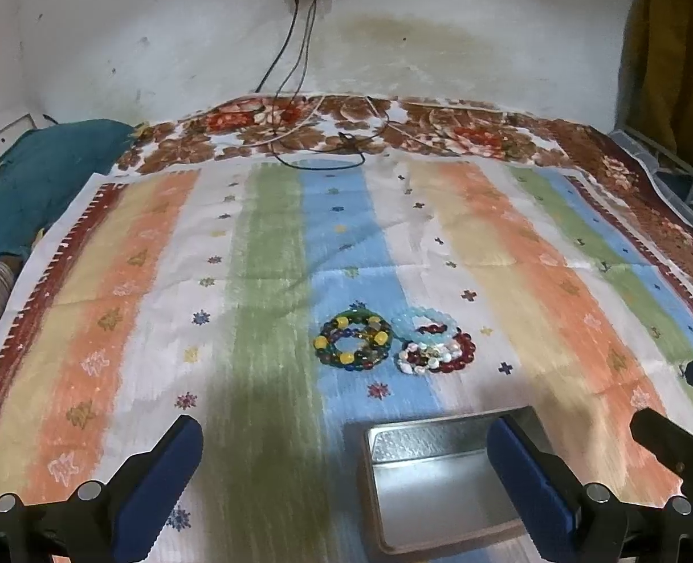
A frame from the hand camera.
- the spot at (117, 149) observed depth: 75 cm
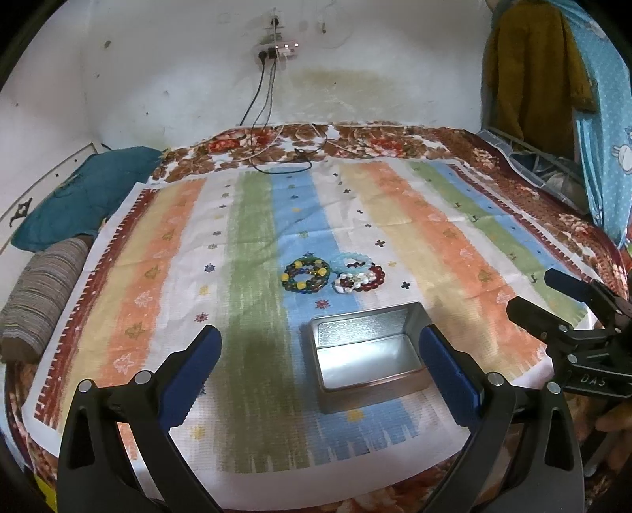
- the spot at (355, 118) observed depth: 100 cm
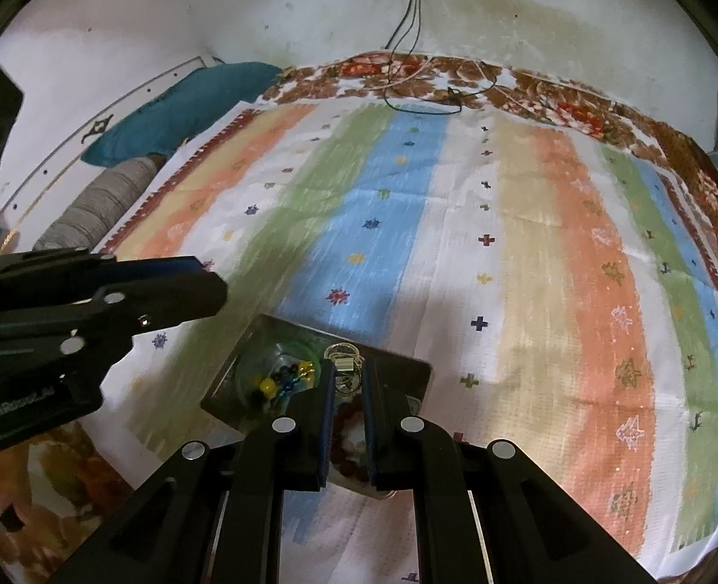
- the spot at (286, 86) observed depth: 78 cm
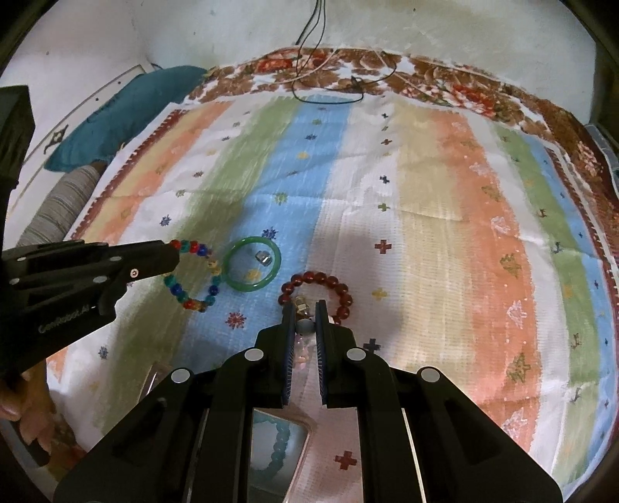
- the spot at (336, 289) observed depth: 25 cm
